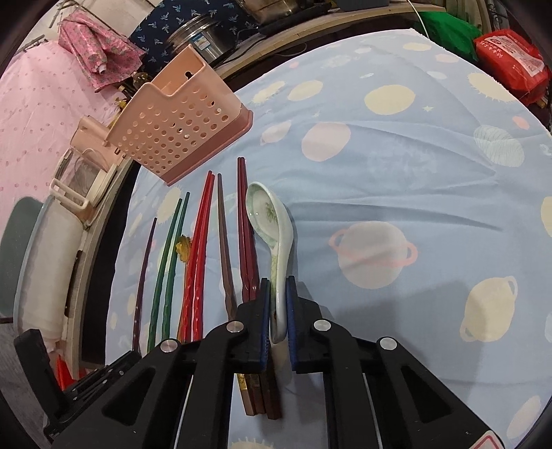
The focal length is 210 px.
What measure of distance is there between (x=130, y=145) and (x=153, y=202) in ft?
0.403

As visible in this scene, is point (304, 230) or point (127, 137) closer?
point (304, 230)

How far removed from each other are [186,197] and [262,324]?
230mm

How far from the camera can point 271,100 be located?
0.870 feet

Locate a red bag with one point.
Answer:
[510,58]

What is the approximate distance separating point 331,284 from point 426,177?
9.2 centimetres

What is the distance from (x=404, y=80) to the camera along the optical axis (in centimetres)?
15.3

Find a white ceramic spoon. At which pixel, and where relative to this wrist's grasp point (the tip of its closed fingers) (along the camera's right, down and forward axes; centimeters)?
(267,214), offset (-0.8, -5.0, 2.8)

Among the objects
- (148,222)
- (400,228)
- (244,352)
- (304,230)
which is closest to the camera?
(244,352)

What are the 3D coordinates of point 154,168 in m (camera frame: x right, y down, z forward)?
(-0.198, -0.104, 0.293)

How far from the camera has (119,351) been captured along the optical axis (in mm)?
221

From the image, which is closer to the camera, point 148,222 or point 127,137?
point 127,137

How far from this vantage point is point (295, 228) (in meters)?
0.149

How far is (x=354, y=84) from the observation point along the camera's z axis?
190mm

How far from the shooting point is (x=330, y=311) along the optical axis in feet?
0.368

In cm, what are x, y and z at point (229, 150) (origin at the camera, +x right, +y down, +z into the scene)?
(-6.1, -10.5, 25.5)

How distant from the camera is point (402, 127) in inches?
5.25

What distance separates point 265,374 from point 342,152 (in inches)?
6.56

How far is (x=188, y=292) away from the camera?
0.177m
